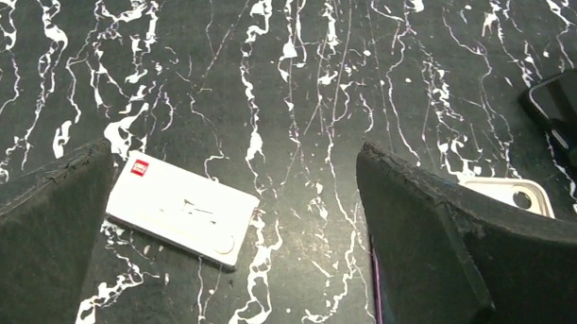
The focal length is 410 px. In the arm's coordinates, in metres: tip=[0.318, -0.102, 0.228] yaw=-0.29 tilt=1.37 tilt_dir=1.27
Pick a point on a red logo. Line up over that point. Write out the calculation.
Red logo: pixel (140, 166)
Spot straight below the gripper: (229, 236)
Error right in the image: about -0.073 m
Error up in the image: about 0.055 m
Image right, in the arm's axes = (cos(yaw), sin(yaw)) = (cos(-0.29), sin(-0.29)) = (0.958, -0.286)
Image up, in the arm's axes = (-sin(yaw), cos(yaw)) = (0.286, 0.958)
Move = error right * image right + error up * image up = -0.073 * (0.958, -0.286) + 0.055 * (0.286, 0.958) = (-0.054, 0.074) m
Target = tip + move = (0.318, -0.102) + (-0.054, 0.074) = (0.264, -0.028) m
Length of the move = sqrt((-0.054)^2 + 0.074^2) = 0.092 m
Lined up before the move (within 0.02 m)? 0.092 >= 0.02, so no
